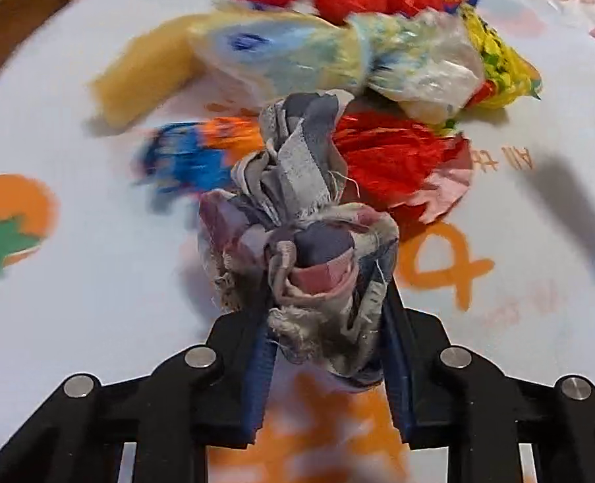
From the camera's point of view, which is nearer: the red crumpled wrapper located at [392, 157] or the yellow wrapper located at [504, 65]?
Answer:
red crumpled wrapper
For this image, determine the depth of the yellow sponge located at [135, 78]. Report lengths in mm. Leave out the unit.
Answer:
181
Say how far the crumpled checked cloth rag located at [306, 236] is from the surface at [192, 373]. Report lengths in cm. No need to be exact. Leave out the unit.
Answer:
5
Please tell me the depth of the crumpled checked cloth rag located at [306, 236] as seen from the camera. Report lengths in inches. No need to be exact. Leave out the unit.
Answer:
4
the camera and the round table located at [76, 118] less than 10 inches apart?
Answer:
Yep.
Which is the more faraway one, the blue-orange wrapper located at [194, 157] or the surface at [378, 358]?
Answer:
blue-orange wrapper located at [194, 157]
